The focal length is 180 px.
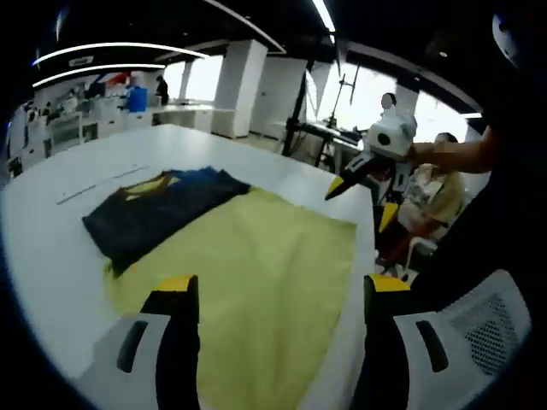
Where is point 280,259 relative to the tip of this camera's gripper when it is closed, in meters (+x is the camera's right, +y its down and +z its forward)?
(0.002, 0.029, 0.113)

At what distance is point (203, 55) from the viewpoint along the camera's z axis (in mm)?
3901

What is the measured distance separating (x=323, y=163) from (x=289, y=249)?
2.245 metres

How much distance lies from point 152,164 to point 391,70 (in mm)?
5016

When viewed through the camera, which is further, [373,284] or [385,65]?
[385,65]

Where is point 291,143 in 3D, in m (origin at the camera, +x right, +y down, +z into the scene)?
(0.050, -0.290, 0.899)

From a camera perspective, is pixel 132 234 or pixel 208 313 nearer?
pixel 208 313

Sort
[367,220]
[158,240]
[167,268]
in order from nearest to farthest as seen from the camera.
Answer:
1. [167,268]
2. [158,240]
3. [367,220]

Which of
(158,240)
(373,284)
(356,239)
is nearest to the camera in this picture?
(373,284)

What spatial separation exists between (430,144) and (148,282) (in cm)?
49.3

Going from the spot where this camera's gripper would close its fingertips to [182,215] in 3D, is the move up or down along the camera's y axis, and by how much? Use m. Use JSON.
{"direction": "up", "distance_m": 0.027}

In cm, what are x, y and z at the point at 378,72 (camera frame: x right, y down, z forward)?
(235.9, -312.8, 312.1)

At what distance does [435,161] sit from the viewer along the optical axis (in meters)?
0.253

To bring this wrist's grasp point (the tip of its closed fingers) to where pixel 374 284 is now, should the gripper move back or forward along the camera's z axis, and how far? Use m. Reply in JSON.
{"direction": "back", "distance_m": 0.033}

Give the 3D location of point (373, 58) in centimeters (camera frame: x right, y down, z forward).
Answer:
(224.5, -347.7, 298.1)

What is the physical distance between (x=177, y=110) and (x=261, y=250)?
281.8 centimetres

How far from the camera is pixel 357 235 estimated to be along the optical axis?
0.329m

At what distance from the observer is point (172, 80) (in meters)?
4.320

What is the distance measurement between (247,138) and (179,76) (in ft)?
11.592

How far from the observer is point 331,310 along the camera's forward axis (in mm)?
179

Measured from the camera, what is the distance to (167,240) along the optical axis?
210 mm

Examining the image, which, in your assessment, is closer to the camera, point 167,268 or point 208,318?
point 208,318

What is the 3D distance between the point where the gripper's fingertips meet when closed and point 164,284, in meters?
0.078

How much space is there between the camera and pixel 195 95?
4472 millimetres

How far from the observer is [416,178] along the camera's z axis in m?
0.893

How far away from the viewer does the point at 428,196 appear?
2.364 ft

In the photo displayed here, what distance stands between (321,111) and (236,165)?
4548 mm
